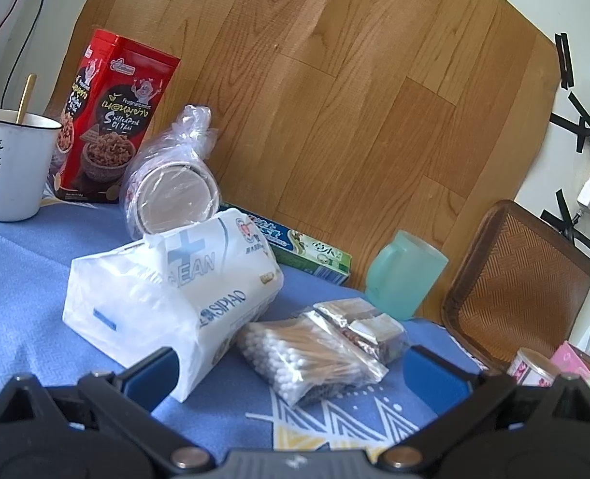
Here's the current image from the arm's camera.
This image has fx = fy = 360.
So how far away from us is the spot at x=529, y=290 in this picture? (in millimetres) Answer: 535 mm
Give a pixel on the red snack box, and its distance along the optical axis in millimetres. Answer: x=112, y=117, 329 mm
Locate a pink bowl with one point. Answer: not in view
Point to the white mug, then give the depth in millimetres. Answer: x=6, y=167, 216 mm
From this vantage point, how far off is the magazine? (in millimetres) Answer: no magazine in view
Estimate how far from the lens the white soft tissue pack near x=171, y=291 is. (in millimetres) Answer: 159 mm
